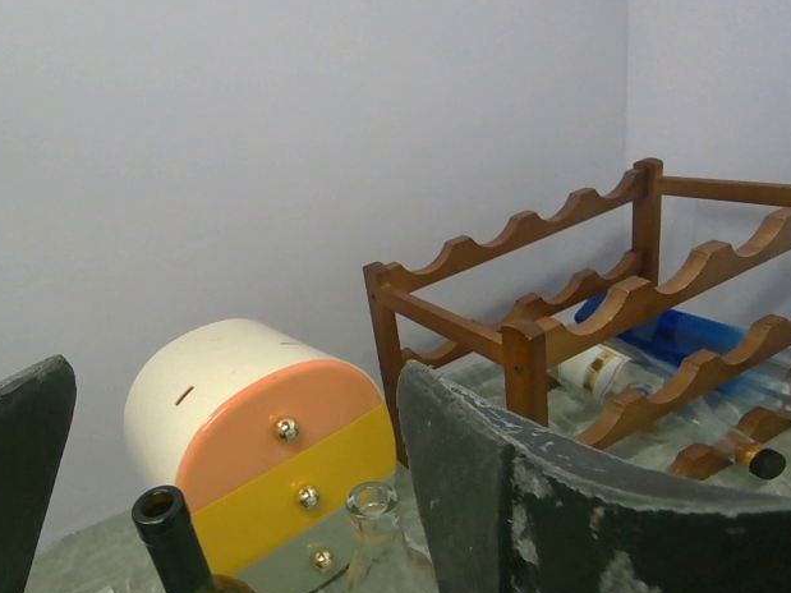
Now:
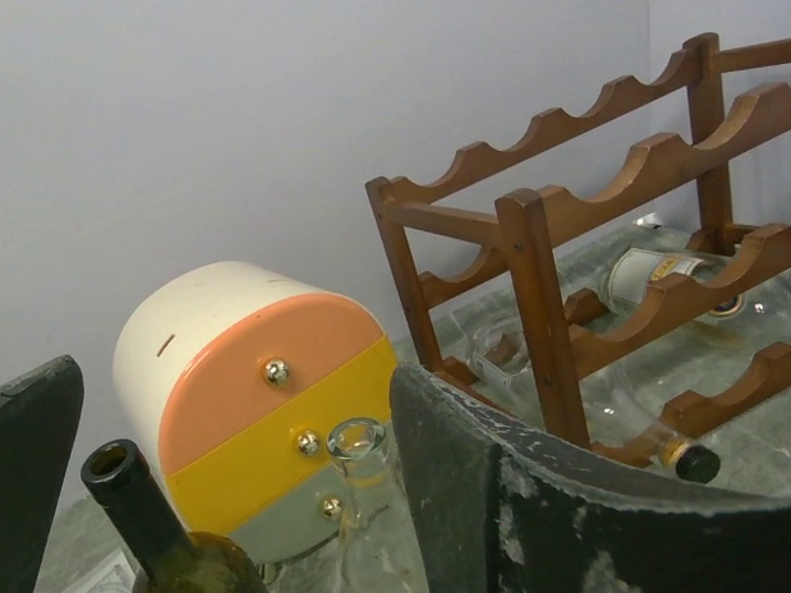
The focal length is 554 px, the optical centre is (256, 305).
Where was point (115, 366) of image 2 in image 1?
[128, 408]
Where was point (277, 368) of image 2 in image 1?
[288, 426]
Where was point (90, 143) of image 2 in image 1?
[122, 198]
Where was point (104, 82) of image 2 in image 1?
[142, 145]
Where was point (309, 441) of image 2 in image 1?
[310, 495]
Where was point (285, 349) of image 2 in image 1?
[296, 409]
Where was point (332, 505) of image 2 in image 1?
[324, 557]
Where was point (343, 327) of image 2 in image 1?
[347, 392]
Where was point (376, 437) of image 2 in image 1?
[390, 501]
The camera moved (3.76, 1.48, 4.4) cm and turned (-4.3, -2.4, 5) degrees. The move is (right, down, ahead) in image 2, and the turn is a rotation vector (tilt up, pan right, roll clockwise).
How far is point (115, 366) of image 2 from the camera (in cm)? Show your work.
In image 1: (128, 408)
Lens distortion: small
Without the rotation = (128, 408) rotated by (4.3, 2.4, -5) degrees = (161, 374)
Parallax in x = 161 - 115 = 46 px
Pixels from centre = 161 - 256 = -95 px
Depth = (focal length · move right - pixels from centre · move ahead) / parallax = (554 · 3.76 - (-95) · 4.4) / 46 = (2083.04 - (-418)) / 46 = 2501.04 / 46 = 54.4 cm
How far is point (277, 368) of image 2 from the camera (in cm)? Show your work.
In image 1: (288, 426)
Lens distortion: small
Without the rotation = (288, 426) rotated by (4.3, 2.4, -5) degrees = (319, 379)
Parallax in x = 319 - 277 = 42 px
Pixels from centre = 319 - 256 = 63 px
Depth = (focal length · move right - pixels from centre · move ahead) / parallax = (554 · 3.76 - 63 · 4.4) / 42 = (2083.04 - 277.2) / 42 = 1805.84 / 42 = 43.0 cm
